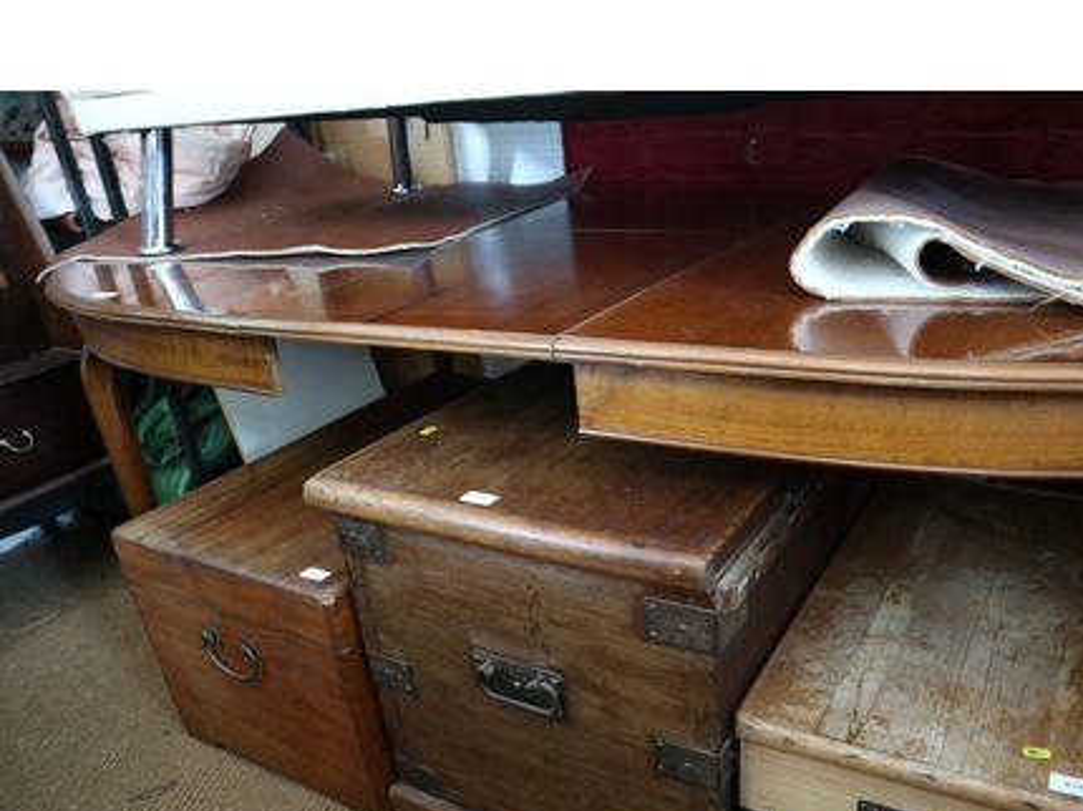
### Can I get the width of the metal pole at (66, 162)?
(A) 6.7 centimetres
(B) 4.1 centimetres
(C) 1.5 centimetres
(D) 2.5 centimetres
(D)

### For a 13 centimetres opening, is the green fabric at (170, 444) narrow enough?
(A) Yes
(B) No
(B)

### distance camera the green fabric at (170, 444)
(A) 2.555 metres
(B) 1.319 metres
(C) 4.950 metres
(A)

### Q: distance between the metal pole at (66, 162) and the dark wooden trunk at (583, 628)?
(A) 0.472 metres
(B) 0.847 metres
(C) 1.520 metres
(C)

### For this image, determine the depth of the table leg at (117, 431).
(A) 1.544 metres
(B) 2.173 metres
(B)

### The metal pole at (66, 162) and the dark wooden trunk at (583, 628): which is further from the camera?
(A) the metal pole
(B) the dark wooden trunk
(A)

